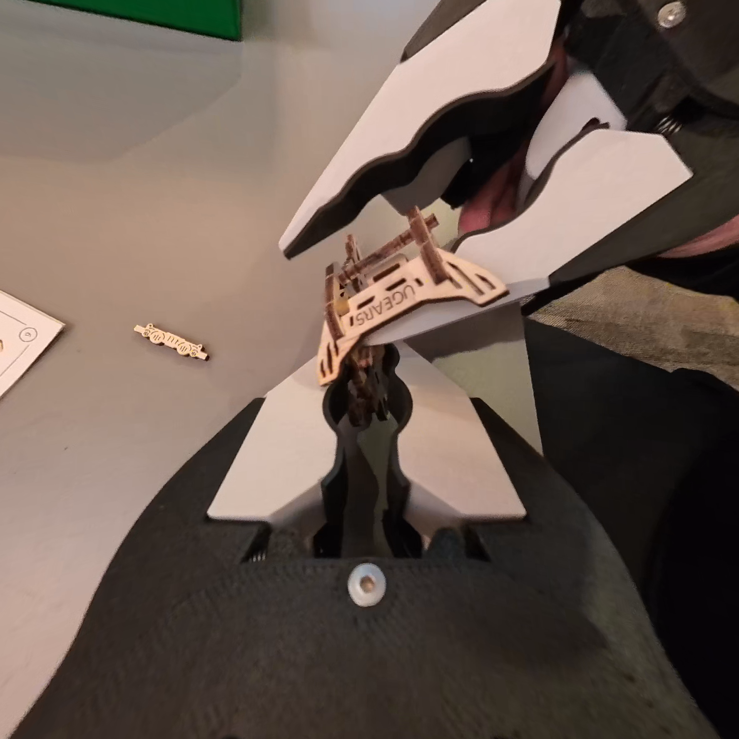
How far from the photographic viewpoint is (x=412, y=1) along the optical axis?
253 mm

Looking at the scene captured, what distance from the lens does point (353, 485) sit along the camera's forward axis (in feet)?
0.469

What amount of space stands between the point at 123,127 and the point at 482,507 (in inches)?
9.55

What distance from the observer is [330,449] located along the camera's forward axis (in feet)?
0.254

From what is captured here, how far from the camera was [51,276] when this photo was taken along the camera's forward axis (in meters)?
0.138

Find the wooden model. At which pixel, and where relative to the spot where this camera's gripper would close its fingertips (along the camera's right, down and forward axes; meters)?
(400, 296), offset (0.009, -0.005, -0.064)

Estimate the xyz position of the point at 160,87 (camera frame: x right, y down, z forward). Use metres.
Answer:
(-0.119, -0.161, 0.177)

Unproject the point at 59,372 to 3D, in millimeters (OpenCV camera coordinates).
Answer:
(-129, 1, 129)

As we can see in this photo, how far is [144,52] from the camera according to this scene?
0.181m

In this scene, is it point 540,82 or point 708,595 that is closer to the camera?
point 540,82

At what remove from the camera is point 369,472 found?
146 mm

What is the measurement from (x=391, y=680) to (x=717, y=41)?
0.478 ft

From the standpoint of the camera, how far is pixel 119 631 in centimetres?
4.7

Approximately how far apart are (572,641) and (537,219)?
0.090 metres

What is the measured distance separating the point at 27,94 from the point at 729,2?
27.8 centimetres

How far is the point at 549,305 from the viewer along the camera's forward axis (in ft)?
3.605

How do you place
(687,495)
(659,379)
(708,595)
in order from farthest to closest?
(659,379) > (687,495) > (708,595)

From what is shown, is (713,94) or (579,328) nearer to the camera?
(713,94)

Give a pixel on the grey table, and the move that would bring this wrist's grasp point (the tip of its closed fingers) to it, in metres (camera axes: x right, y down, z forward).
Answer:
(119, 199), offset (-0.124, -0.069, 0.003)
